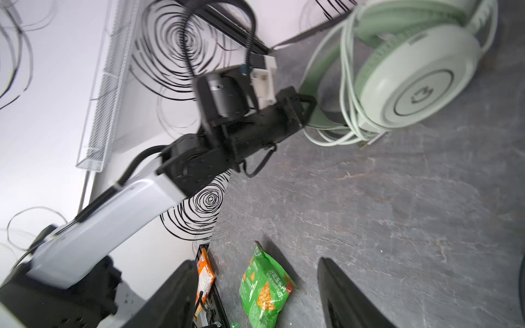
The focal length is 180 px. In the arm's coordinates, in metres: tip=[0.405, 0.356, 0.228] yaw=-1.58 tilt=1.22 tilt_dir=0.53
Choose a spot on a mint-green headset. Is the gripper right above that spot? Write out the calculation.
Mint-green headset: pixel (418, 70)
Going straight down, the gripper lands at: (411, 264)
Gap right in the image: about 0.083 m
Gap up in the image: about 0.144 m
Image right, in the arm's axes = (cos(yaw), sin(yaw)) = (cos(-1.58), sin(-1.58)) = (-0.009, -1.000)
Image up, in the arm's axes = (-sin(yaw), cos(yaw)) = (1.000, -0.009)
Move = gap right * image right + gap up * image up = 0.083 * (-0.009, -1.000) + 0.144 * (1.000, -0.009) = (0.143, -0.084) m
Target = tip + move = (0.405, 0.356) + (0.143, -0.084) = (0.548, 0.272) m
Length of the move = sqrt(0.143^2 + (-0.084)^2) = 0.166 m
Lined up (within 0.02 m)? 0.166 >= 0.02, so no
